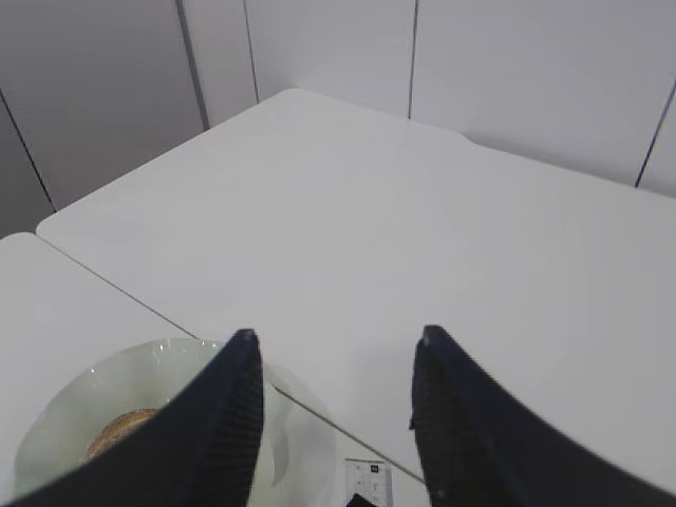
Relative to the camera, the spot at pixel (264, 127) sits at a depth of 39.4 in.
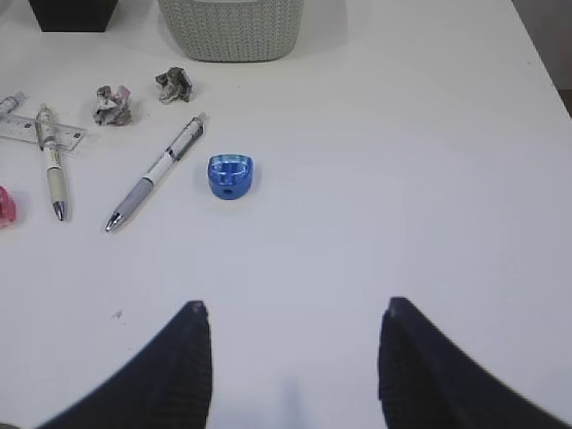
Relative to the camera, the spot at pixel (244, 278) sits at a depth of 14.9 in.
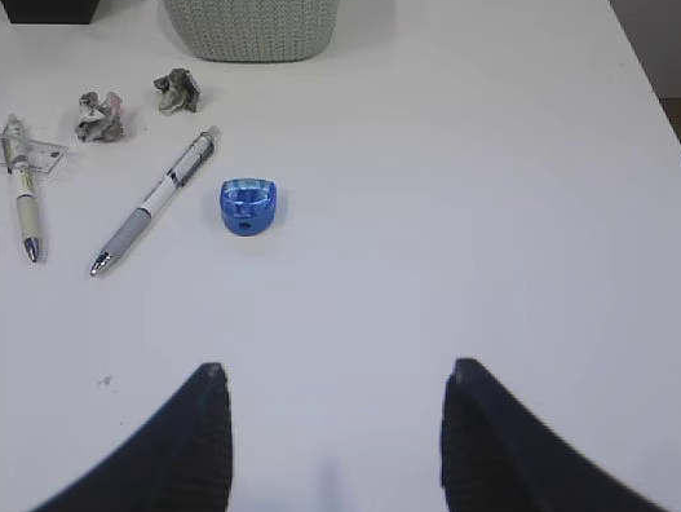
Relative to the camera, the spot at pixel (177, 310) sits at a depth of 15.2 in.
